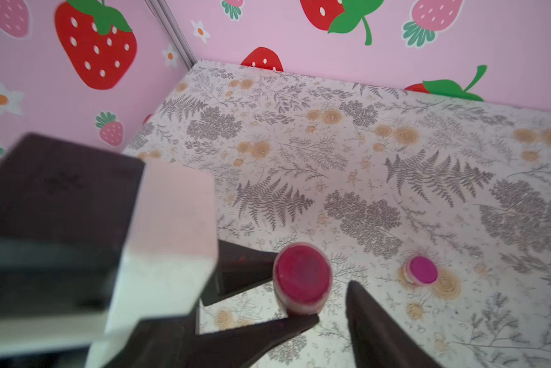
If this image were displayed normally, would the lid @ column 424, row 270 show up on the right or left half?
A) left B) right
B

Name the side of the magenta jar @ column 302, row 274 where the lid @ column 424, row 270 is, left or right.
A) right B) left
A

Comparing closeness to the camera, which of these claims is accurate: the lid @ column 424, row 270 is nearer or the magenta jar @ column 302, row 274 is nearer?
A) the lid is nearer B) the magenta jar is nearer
B

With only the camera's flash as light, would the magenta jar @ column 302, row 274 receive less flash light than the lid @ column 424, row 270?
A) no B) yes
A

